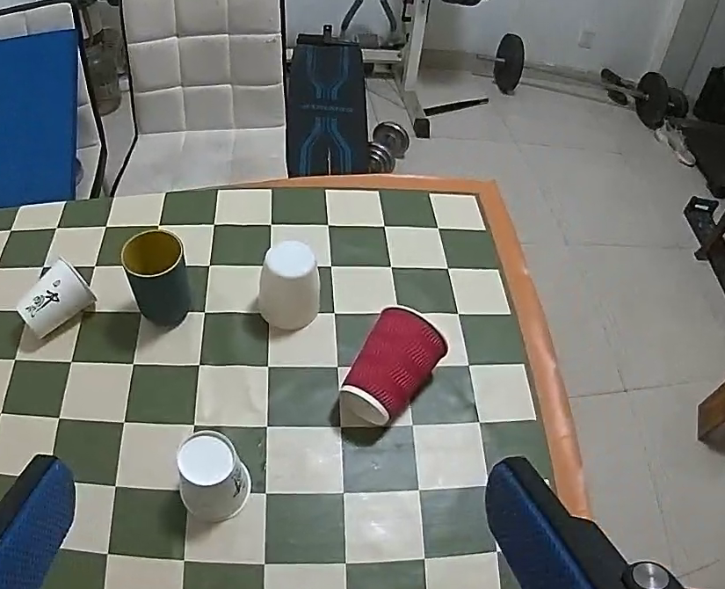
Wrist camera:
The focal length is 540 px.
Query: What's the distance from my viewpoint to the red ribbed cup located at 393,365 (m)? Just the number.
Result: 0.544
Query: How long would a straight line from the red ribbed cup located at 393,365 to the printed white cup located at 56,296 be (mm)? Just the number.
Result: 385
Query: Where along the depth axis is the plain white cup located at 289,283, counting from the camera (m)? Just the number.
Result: 0.577
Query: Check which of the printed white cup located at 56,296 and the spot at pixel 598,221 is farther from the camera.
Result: spot at pixel 598,221
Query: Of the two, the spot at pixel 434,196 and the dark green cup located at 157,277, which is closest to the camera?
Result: dark green cup located at 157,277
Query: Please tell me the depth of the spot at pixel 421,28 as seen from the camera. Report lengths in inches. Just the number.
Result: 81.9
